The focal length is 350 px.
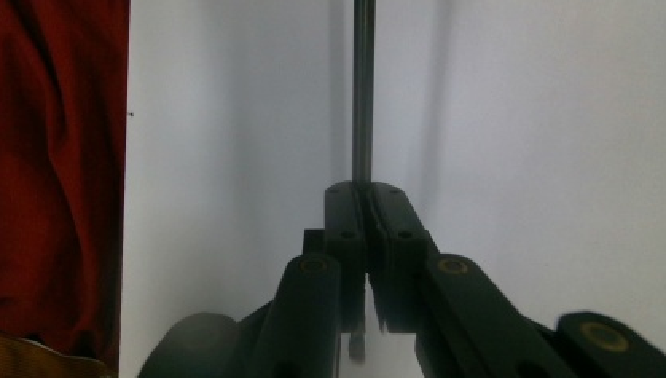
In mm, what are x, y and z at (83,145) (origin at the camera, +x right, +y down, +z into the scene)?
(-142, -25, 195)

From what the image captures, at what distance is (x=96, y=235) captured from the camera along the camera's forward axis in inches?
8.18

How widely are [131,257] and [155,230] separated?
0.059 ft

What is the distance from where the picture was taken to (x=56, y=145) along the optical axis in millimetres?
191

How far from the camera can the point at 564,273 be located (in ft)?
0.445

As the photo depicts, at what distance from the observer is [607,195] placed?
5.17 inches

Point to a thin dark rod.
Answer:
(360,94)

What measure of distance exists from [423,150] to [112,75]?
0.190 metres

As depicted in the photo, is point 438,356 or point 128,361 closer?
point 438,356

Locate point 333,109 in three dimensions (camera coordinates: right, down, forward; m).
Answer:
(0.000, -0.033, 0.141)

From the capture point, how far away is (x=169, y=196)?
153 mm

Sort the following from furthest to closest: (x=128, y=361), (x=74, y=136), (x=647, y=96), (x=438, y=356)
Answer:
1. (x=74, y=136)
2. (x=128, y=361)
3. (x=647, y=96)
4. (x=438, y=356)

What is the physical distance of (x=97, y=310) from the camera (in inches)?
8.87

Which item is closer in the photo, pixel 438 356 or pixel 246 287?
pixel 438 356

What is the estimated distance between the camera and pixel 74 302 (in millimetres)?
224

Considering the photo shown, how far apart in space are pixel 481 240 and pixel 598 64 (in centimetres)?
7.8

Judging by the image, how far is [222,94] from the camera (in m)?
0.146

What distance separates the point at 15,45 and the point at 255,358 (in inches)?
9.28
